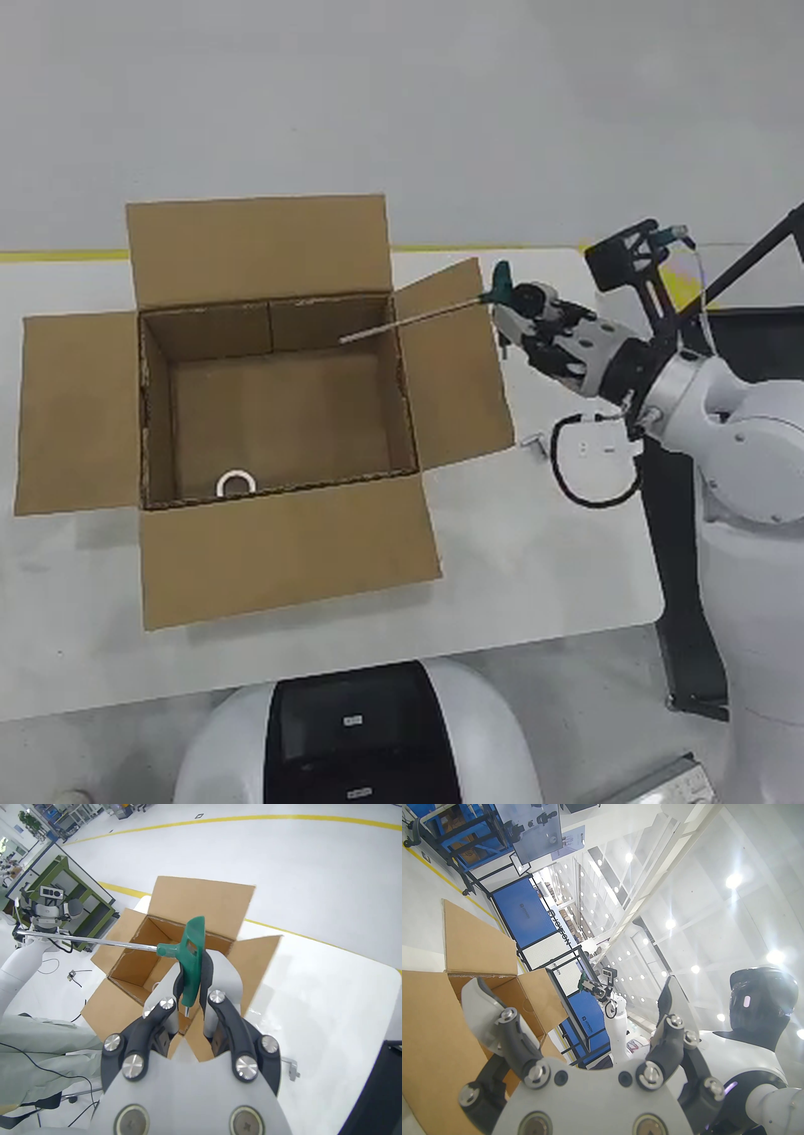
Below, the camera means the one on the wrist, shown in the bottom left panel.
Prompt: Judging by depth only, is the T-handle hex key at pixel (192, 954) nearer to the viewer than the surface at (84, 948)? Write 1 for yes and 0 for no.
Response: 1

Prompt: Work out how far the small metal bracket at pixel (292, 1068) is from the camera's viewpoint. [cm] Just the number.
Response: 31.3

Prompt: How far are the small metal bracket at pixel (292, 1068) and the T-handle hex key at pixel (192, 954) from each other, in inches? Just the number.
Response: 15.2

